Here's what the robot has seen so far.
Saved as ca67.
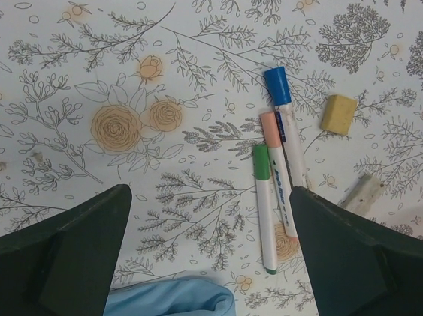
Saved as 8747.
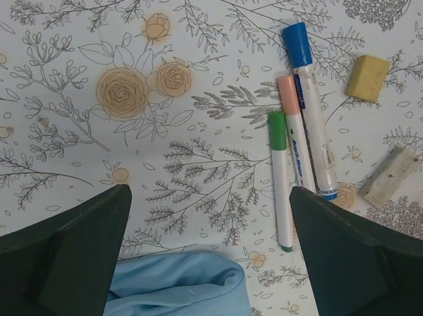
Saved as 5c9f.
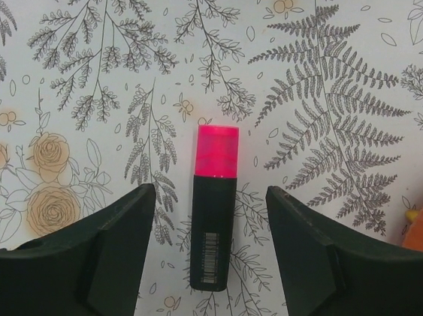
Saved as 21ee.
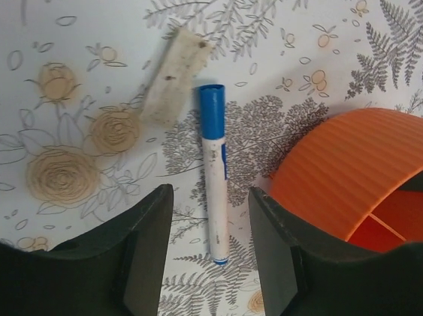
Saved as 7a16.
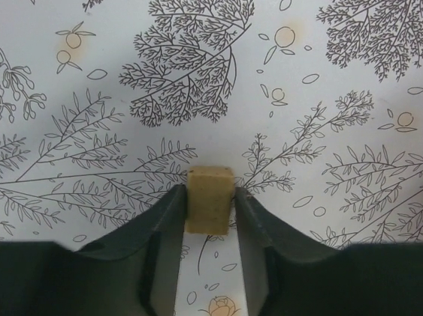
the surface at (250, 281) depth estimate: 122 millimetres
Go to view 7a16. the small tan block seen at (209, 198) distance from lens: 143 millimetres
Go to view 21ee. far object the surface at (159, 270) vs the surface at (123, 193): the surface at (123, 193)
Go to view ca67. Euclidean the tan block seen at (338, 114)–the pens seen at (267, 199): 97 millimetres
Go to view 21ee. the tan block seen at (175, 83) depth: 160 millimetres
